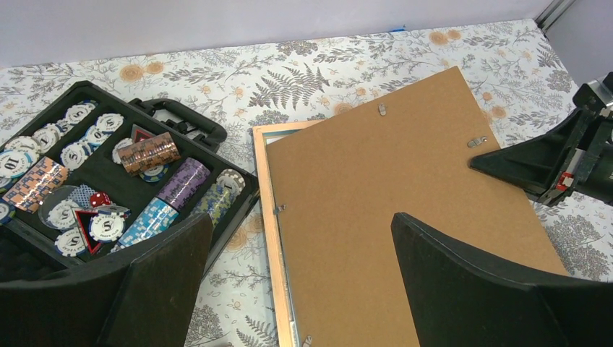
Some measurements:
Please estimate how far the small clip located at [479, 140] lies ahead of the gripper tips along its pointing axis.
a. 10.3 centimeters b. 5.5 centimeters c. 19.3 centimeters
c
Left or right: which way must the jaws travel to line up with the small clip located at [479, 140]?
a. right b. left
a
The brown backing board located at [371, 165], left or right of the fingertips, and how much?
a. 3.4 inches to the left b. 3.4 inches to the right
b
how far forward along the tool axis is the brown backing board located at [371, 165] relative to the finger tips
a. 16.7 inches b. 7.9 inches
b
